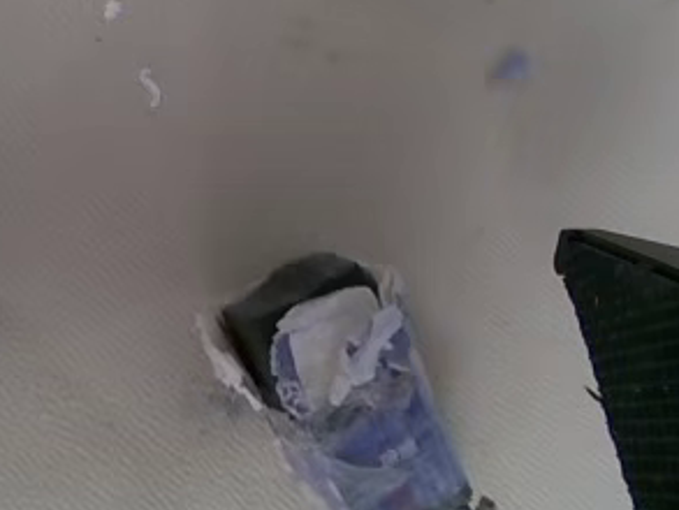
The camera is separated from pixel <91, 70> by 10cm.
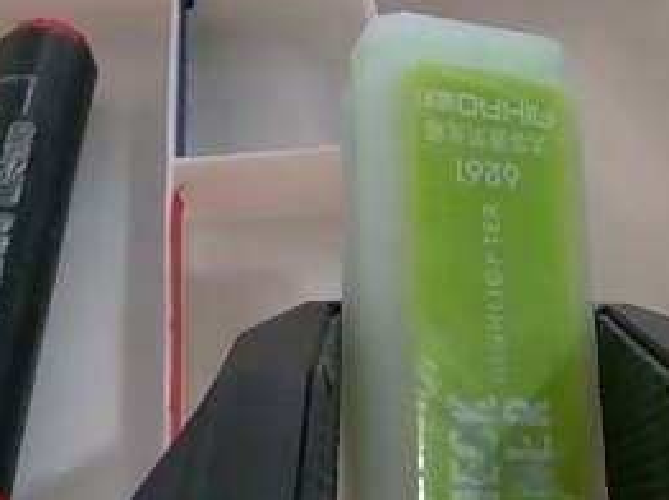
The camera is separated from pixel <379, 218> by 10cm.
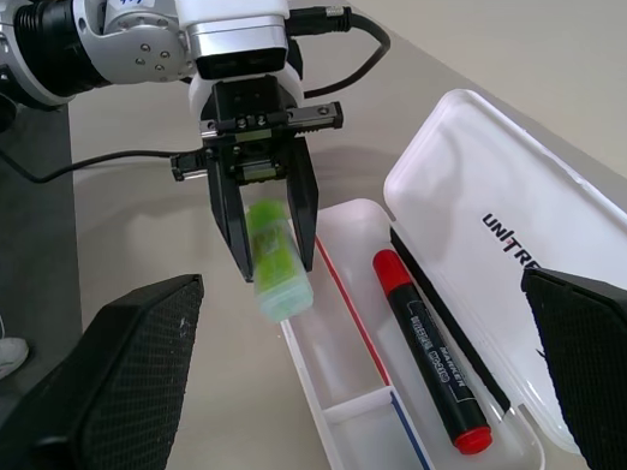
The camera is separated from pixel <341, 345> by 27cm.
